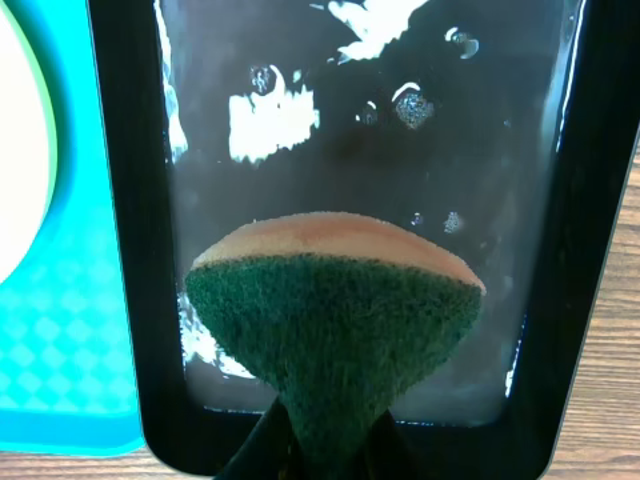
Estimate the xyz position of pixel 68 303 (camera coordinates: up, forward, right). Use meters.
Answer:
(-0.033, 0.224, -0.130)

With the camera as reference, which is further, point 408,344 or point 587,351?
point 587,351

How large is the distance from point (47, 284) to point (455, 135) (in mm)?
212

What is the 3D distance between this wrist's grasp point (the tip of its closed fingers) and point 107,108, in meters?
0.126

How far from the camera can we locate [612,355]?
0.717ft

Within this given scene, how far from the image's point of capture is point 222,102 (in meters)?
0.186

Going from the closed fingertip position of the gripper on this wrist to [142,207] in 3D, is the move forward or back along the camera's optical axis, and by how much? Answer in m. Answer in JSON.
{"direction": "forward", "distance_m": 0.086}

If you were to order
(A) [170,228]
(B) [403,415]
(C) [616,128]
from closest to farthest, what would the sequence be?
(C) [616,128]
(A) [170,228]
(B) [403,415]

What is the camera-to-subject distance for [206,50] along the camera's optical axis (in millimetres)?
180

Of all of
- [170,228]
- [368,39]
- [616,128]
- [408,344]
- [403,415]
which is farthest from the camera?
[403,415]

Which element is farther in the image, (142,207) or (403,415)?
(403,415)

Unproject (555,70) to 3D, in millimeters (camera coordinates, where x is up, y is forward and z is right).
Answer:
(69, 174, 96)

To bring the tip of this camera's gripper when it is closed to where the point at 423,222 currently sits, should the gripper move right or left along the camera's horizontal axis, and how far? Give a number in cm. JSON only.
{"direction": "right", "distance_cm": 4.6}

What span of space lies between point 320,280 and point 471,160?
0.142 m

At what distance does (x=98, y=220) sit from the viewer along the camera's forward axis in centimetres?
20.8

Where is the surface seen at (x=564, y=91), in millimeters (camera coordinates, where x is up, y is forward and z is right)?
(62, 176, 101)

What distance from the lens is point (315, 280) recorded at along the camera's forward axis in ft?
0.226

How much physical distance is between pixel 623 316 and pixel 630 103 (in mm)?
116

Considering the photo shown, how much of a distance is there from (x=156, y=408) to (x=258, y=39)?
17.3 cm

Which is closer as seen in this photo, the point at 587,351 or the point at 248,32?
the point at 248,32

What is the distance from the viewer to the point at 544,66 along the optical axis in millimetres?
173

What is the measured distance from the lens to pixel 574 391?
22.7 cm

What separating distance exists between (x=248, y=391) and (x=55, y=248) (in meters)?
0.122

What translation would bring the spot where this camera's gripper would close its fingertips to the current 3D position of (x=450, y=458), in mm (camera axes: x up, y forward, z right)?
(-76, 123, 65)

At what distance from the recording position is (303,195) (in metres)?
0.198

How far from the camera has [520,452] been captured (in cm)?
20.8

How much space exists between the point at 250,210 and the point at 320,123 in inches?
2.02
